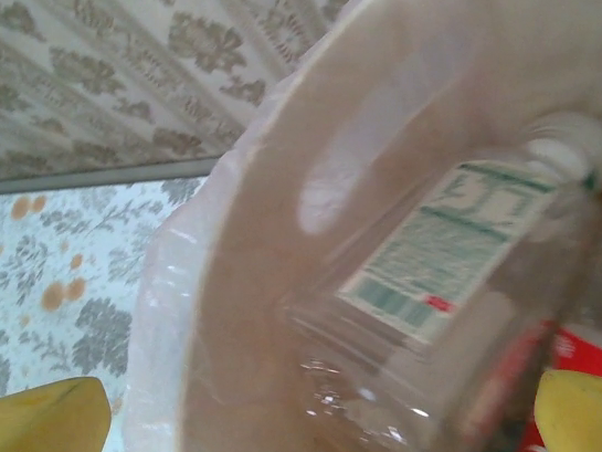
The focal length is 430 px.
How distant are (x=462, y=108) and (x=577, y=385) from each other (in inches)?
4.74

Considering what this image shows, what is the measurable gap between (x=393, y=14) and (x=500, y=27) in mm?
46

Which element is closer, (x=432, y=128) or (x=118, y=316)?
(x=432, y=128)

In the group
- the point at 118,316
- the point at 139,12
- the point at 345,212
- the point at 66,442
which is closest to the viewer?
the point at 66,442

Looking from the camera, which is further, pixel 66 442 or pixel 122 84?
pixel 122 84

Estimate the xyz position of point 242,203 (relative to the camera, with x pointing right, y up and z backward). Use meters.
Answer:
(-0.015, 0.006, -0.114)

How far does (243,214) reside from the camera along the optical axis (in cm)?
11.5

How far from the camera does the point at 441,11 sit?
12.9cm

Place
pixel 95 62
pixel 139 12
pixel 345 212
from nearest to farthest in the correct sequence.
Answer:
pixel 345 212
pixel 139 12
pixel 95 62

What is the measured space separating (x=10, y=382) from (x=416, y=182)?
60.1cm

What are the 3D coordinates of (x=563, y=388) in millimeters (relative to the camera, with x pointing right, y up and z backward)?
(52, -32, -82)

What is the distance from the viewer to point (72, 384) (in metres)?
0.09

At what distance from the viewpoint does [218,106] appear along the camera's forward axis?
44.7 cm

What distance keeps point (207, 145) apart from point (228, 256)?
1.457ft

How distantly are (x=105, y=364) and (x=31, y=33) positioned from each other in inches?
13.68

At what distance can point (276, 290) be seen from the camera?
0.434 feet

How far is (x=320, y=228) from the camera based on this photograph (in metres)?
0.15

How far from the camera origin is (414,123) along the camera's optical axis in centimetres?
16.2

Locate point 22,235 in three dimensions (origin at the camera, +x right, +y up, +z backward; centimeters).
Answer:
(-40.7, -1.5, -64.0)

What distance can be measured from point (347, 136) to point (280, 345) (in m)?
0.07

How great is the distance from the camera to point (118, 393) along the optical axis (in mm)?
481

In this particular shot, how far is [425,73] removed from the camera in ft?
0.48

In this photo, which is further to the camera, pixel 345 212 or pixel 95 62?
pixel 95 62
